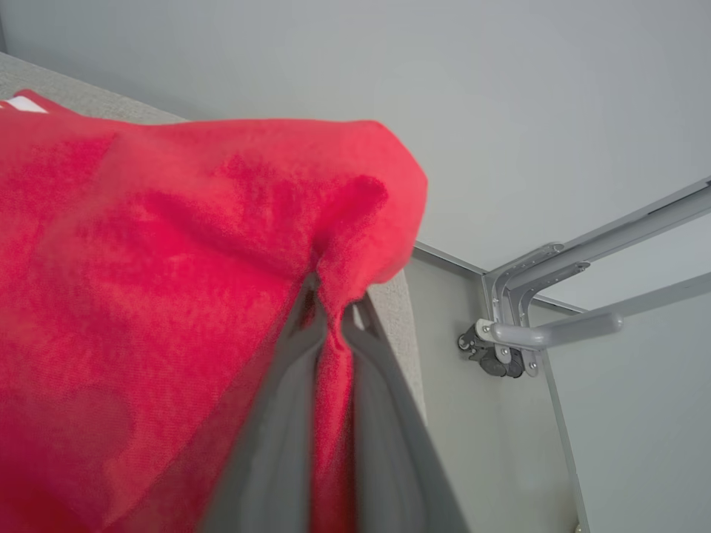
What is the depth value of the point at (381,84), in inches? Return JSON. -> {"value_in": 18.8}
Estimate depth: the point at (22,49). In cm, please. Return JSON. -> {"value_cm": 40.8}
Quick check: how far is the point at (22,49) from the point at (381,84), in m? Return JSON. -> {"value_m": 0.456}
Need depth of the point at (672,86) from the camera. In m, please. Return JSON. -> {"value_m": 0.472}
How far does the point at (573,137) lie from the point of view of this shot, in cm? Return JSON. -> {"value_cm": 54.9}
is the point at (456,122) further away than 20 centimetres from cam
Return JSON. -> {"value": true}
